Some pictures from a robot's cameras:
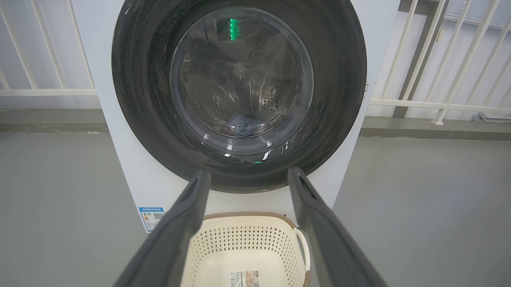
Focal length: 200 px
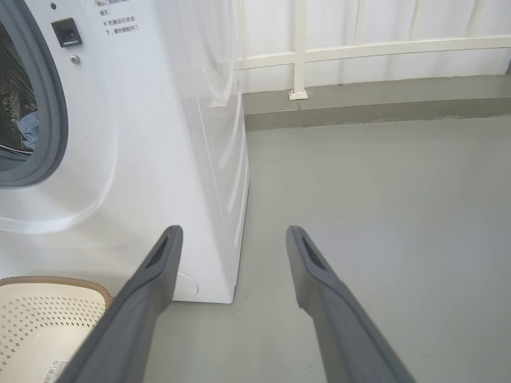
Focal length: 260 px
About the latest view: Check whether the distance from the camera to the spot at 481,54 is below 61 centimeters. no
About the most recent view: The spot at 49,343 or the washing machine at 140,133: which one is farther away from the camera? the spot at 49,343
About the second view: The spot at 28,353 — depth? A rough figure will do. 40 centimeters
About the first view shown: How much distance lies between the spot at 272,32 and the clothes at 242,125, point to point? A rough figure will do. 20 centimeters
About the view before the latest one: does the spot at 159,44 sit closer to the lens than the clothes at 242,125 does yes
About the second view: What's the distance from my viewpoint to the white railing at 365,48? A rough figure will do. 86 centimeters
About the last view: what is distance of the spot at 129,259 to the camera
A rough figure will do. 37 centimeters
